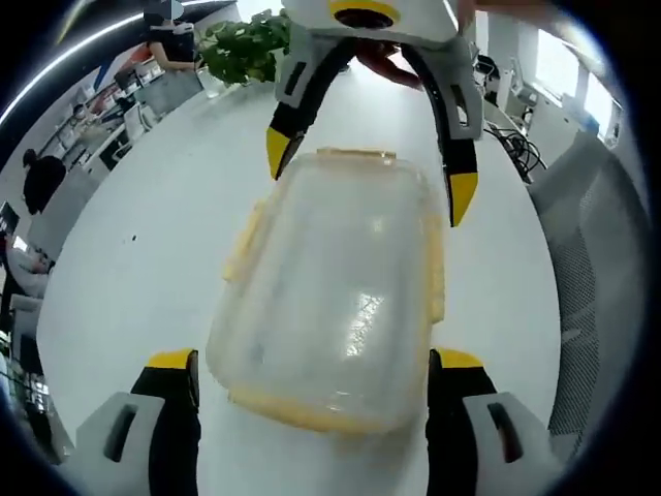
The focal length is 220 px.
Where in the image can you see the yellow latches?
(245, 243)

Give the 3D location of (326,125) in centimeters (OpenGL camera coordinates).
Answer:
(0.3, 21.0, -32.8)

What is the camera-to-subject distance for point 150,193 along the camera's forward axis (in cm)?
34.1

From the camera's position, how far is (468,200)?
0.13 meters

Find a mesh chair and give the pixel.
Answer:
[595, 278]

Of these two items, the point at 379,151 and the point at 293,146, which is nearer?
the point at 293,146

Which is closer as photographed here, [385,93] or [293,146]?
[293,146]

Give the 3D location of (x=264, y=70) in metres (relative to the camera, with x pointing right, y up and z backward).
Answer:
(-0.165, 0.490, -0.432)

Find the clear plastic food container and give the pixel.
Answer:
[336,300]

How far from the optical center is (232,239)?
9.02 inches

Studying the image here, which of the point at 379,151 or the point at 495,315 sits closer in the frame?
the point at 495,315

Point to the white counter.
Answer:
[134, 270]

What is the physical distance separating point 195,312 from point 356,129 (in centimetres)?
33.5

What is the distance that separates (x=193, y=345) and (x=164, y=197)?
0.944 ft

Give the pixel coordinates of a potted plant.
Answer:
(248, 47)

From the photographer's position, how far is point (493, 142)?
270 millimetres

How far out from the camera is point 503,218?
19.1 centimetres

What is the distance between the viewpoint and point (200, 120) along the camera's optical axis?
1.668 feet

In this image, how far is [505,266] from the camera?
164 mm

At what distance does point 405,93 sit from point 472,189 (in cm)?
43.4

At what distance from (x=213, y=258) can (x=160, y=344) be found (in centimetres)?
12.1

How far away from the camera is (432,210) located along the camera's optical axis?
0.21m
